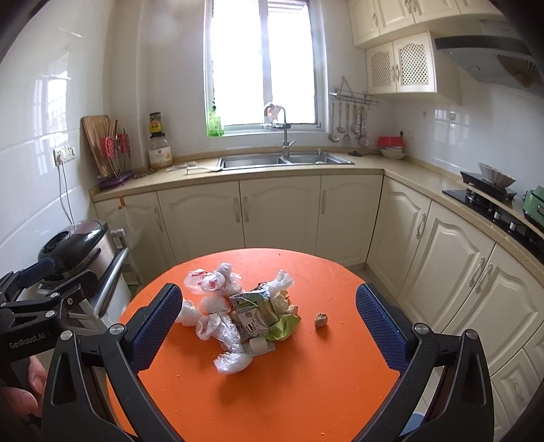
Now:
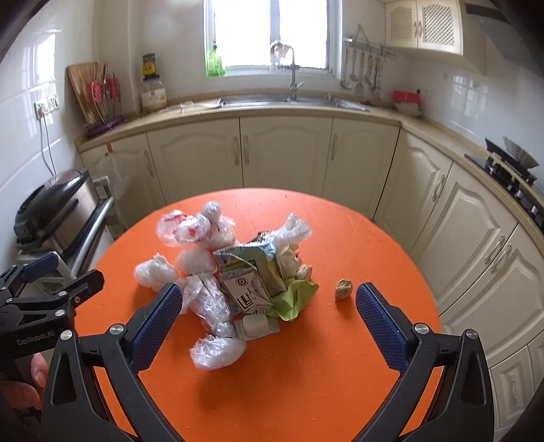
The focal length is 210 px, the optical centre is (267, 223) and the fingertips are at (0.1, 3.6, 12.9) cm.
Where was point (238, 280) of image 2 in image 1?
[246, 313]
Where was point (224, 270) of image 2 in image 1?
[237, 307]
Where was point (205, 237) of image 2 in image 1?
[221, 287]
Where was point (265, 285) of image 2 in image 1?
[264, 317]
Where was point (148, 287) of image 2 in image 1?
[179, 322]
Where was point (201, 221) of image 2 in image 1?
[218, 276]
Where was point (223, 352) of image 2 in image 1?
[237, 361]
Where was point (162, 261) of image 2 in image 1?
[190, 304]
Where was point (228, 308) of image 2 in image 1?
[239, 335]
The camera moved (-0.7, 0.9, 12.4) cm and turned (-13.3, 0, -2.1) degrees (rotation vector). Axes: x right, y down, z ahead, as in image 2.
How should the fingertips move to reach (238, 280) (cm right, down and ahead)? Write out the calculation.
Match in image 1: (246, 313)
Lens distortion: too large to triangulate
Depth by eye ≈ 19.4 cm
Right of the camera ≈ -2.8 cm
Down from the camera ≈ 5.4 cm
From the fingertips = (right, down, depth) - fingertips = (-2.8, 5.4, 19.4) - (0.1, 3.6, 12.9) = (-2.9, 1.8, 6.5) cm
If I closed now, would that point be between the fingertips? no
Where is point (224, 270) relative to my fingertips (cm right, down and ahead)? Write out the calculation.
Match in image 1: (237, 307)
Lens distortion: too large to triangulate
Depth by eye ≈ 20.1 cm
Right of the camera = (x - centre x) × depth / focal length = (224 - 267) × 20.1 / 210 = -4.1 cm
Down from the camera = (y - centre y) × depth / focal length = (270 - 223) × 20.1 / 210 = 4.5 cm
From the fingertips = (right, down, depth) - fingertips = (-4.1, 4.5, 20.1) - (0.1, 3.6, 12.9) = (-4.2, 0.9, 7.2) cm
If I closed now, would that point be between the fingertips? no
